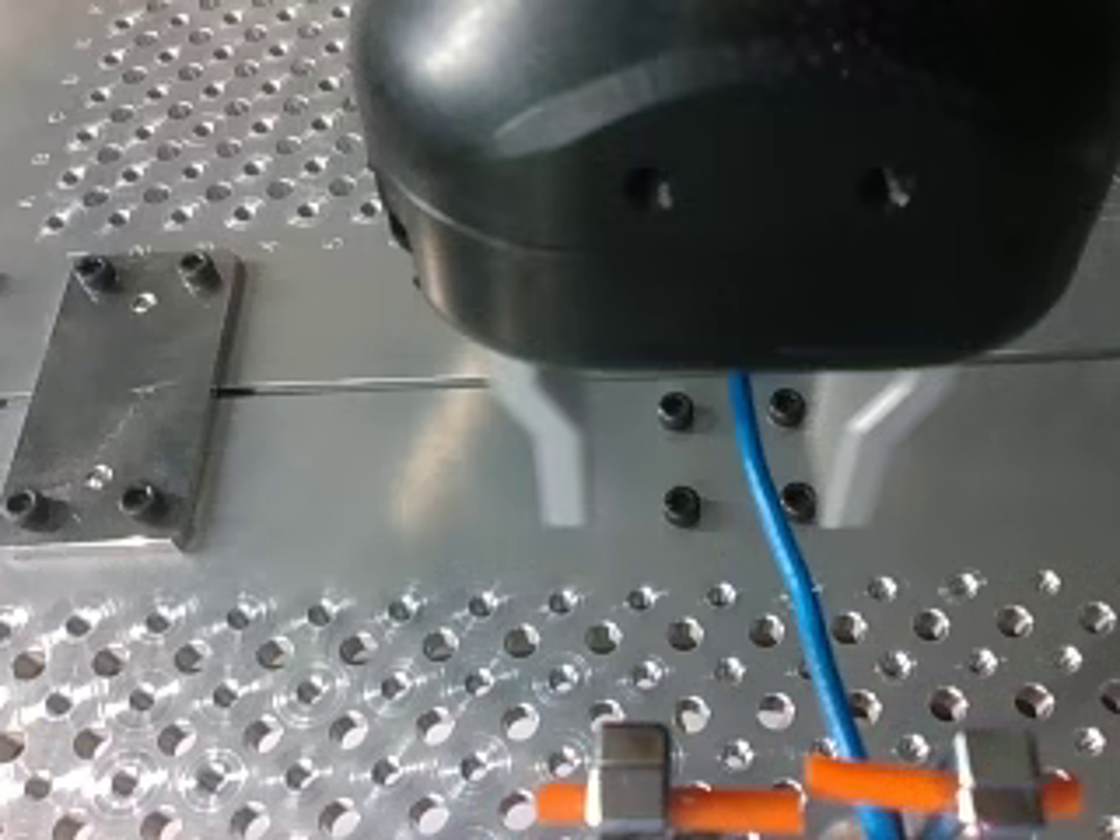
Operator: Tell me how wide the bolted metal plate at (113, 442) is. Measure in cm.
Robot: 5cm
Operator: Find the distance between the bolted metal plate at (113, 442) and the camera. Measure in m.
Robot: 0.29m
